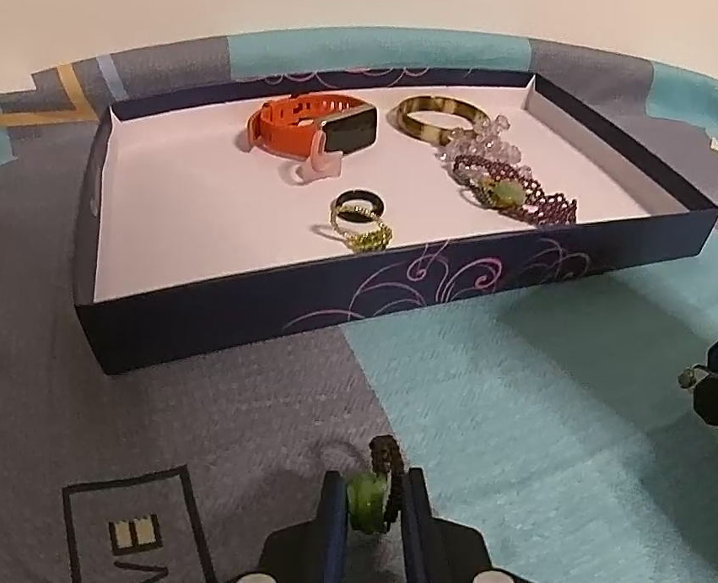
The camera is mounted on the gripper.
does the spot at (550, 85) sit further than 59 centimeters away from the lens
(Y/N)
N.

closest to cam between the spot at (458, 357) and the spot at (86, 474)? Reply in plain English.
The spot at (86, 474), I think.

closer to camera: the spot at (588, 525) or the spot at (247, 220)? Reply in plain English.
The closer one is the spot at (588, 525).

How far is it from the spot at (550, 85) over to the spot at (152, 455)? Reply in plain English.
Estimated: 35 centimeters.

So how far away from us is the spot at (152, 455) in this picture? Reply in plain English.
It's roughly 14 centimeters from the lens.

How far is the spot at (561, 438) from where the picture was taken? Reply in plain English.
The spot at (561, 438) sits about 15 centimeters away.

